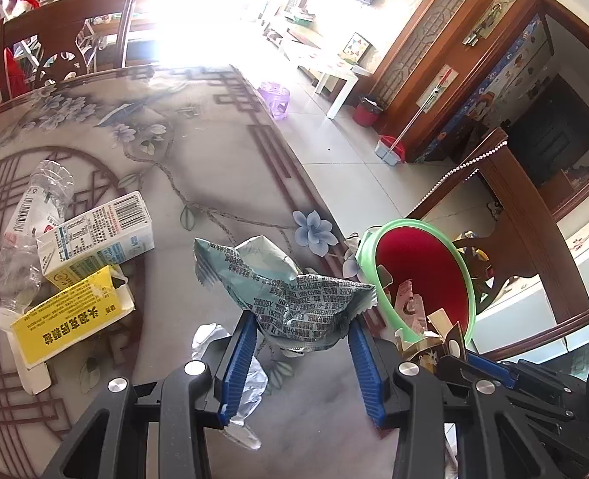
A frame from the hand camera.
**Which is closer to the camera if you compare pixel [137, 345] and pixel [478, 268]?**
Pixel [137, 345]

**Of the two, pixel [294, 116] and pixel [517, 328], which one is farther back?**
Pixel [294, 116]

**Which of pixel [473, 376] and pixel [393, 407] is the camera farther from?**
Pixel [473, 376]

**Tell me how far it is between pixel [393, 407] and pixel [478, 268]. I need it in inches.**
20.0 inches

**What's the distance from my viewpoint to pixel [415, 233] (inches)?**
17.7 inches

